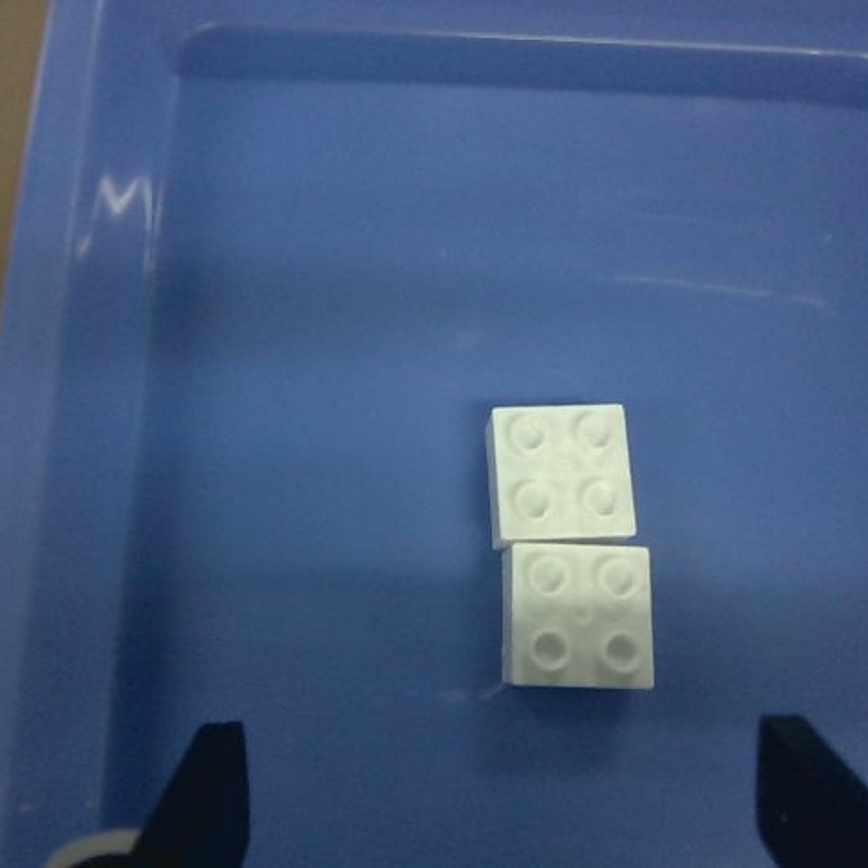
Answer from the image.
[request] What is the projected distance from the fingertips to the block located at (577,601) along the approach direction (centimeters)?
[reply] 5.8 centimeters
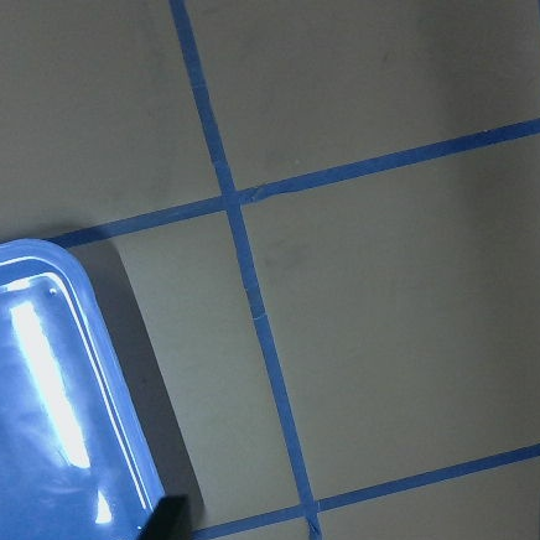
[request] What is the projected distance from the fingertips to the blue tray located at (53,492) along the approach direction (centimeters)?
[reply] 25.2 centimeters
